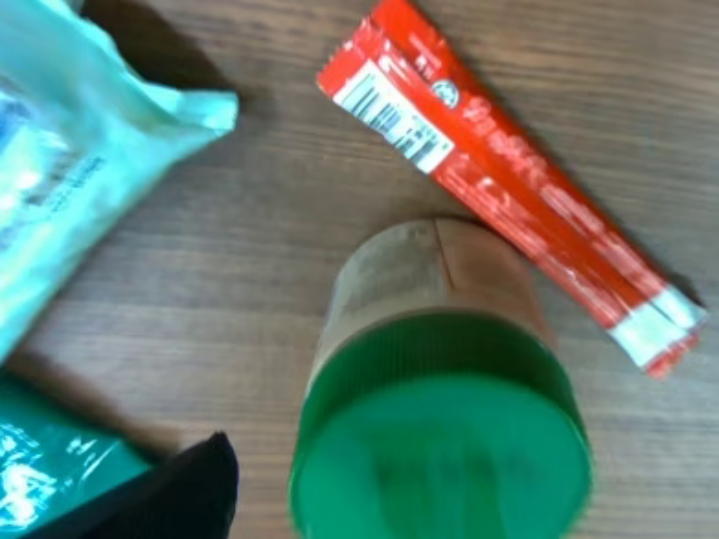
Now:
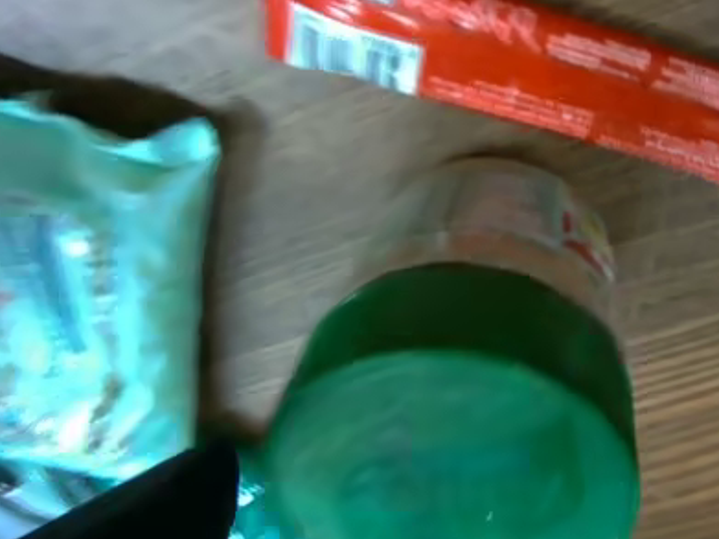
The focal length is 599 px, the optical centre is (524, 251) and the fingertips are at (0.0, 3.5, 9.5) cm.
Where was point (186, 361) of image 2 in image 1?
[50, 294]
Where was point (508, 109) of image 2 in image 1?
[490, 216]
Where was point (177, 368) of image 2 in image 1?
[41, 299]
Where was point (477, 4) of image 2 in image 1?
[512, 139]
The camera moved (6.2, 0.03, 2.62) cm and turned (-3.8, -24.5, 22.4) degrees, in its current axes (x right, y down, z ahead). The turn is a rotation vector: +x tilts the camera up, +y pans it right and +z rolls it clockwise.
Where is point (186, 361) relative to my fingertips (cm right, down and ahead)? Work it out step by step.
In image 1: (50, 294)
Lens distortion: small
With the camera's turn undone = (50, 294) rotated by (3.8, 24.5, -22.4) degrees = (406, 350)
Disparity in x = 406 − 186 = 220 px
Pixels from centre = 406 − 524 = -118 px
Depth = (focal length × move right − pixels from centre × move ahead) / disparity = (599 × 6.2 − (-118) × 2.62) / 220 = (3713.8 − (-309.16)) / 220 = 4022.96 / 220 = 18.3 cm
Right of the camera = (x − centre x) × depth / focal length = (186 − 524) × 18.3 / 599 = -10.3 cm
Down from the camera = (y − centre y) × depth / focal length = (361 − 251) × 18.3 / 599 = 3.4 cm
From the fingertips = (right, down, depth) − fingertips = (-10.3, 3.4, 18.3) − (0.0, 3.5, 9.5) = (-10.3, -0.1, 8.8) cm
Would closing now pinch that exact spot? no
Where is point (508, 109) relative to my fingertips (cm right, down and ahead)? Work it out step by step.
In image 1: (490, 216)
Lens distortion: small
With the camera's turn undone = (490, 216) rotated by (3.8, 24.5, -22.4) degrees = (730, 137)
Disparity in x = 730 − 508 = 222 px
Pixels from centre = 730 − 524 = 206 px
Depth = (focal length × move right − pixels from centre × move ahead) / disparity = (599 × 6.2 − 206 × 2.62) / 222 = (3713.8 − 539.72) / 222 = 3174.08 / 222 = 14.3 cm
Right of the camera = (x − centre x) × depth / focal length = (508 − 524) × 14.3 / 599 = -0.4 cm
Down from the camera = (y − centre y) × depth / focal length = (109 − 251) × 14.3 / 599 = -3.4 cm
From the fingertips = (right, down, depth) − fingertips = (-0.4, -3.4, 14.3) − (0.0, 3.5, 9.5) = (-0.4, -6.9, 4.8) cm
Would closing now pinch that exact spot? no
